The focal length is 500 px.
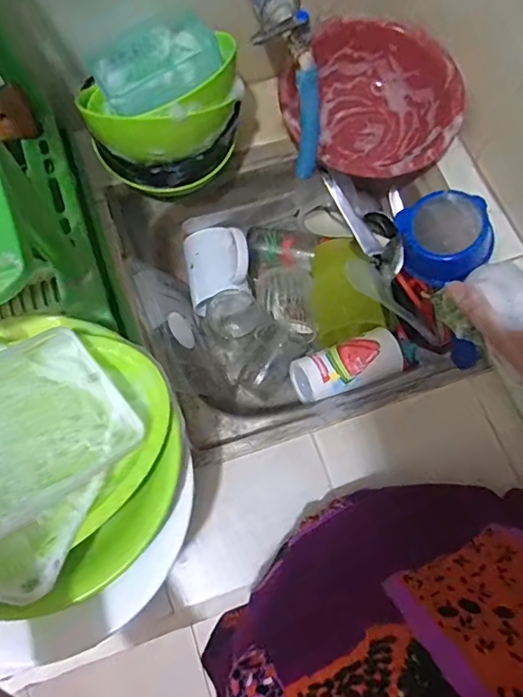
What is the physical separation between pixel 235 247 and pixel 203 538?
1.151 feet

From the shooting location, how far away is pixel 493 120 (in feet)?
2.04

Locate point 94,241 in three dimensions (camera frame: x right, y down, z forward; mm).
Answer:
(-195, -125, 587)

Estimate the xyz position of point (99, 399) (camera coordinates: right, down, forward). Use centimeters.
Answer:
(-12.8, 4.0, 39.9)

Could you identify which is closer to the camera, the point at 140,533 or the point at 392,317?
the point at 140,533

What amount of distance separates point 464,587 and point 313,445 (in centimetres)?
28.7

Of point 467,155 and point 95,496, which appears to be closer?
point 95,496

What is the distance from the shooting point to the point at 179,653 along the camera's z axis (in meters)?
0.96

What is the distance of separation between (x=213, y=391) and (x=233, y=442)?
13.0cm

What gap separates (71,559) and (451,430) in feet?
1.38

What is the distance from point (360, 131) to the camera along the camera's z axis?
69.9cm

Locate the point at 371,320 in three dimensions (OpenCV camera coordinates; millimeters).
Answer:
(146, -37, 669)

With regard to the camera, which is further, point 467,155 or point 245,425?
point 467,155

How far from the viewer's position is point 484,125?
636 millimetres

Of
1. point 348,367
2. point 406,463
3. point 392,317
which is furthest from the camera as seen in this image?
point 392,317

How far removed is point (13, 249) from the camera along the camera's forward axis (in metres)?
0.31

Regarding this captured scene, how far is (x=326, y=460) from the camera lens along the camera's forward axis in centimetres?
56.8

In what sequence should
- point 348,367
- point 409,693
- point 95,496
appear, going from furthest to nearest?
point 348,367 → point 95,496 → point 409,693

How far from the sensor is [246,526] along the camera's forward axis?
1.807ft

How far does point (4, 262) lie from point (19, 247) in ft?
0.04

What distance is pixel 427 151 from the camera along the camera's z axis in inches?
24.52

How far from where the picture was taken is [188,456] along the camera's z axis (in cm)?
42.6

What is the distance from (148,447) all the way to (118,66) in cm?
44.3
